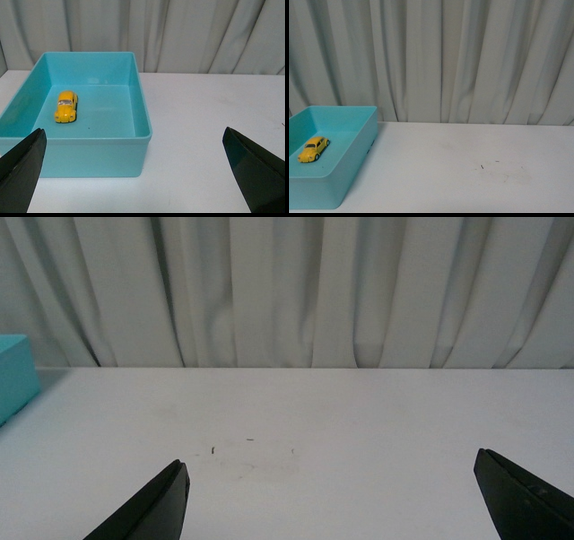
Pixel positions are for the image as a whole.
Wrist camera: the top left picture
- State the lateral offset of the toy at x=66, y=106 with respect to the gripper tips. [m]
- Left: 0.105m.
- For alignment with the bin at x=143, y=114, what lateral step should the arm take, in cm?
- Right: 4.3cm.
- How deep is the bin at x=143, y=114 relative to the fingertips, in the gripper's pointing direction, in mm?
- 212mm.
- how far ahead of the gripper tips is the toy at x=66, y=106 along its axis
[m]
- 0.310m.
